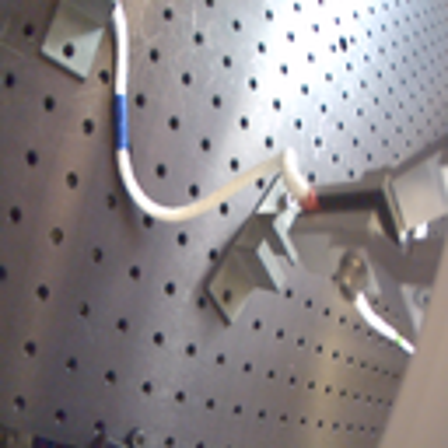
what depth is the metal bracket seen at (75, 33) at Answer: 18.3 centimeters
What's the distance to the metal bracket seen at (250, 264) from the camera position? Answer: 24.5 centimeters
